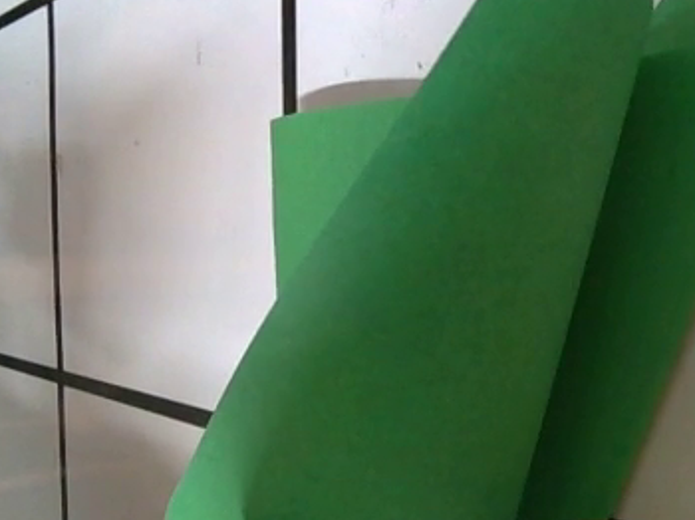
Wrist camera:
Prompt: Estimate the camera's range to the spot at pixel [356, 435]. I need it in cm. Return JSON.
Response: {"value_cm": 9.2}

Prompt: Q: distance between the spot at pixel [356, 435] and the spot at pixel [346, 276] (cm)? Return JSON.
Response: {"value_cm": 1.9}

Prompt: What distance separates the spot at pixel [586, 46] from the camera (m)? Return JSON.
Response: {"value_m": 0.078}

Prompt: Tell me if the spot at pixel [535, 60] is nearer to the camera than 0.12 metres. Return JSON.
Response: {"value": true}

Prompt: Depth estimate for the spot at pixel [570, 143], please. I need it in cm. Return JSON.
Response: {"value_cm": 8.1}

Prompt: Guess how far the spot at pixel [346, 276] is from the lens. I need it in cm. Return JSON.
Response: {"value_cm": 8.9}

